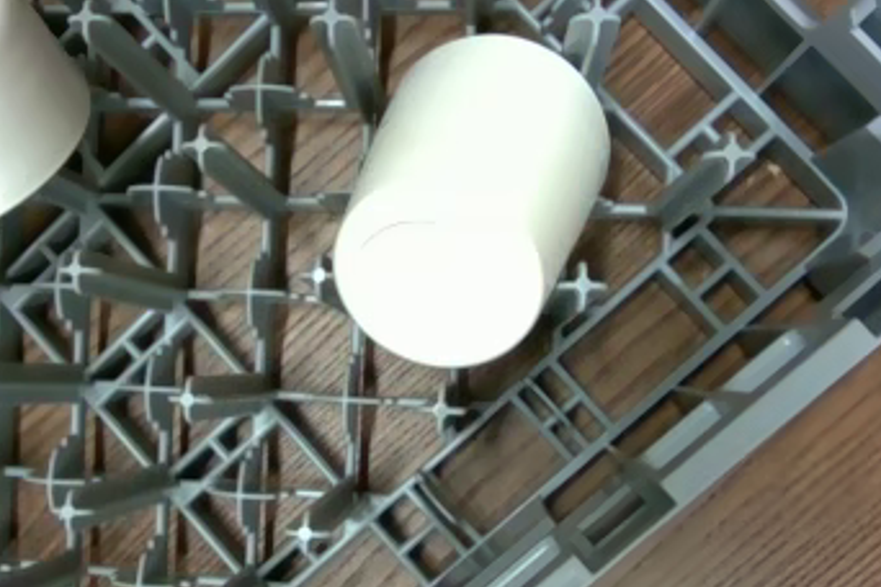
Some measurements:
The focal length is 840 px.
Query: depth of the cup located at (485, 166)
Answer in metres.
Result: 0.212
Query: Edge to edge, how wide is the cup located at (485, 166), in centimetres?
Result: 6.0
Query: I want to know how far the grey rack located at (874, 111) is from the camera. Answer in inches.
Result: 10.0
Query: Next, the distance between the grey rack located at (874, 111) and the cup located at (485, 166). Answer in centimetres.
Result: 13.5
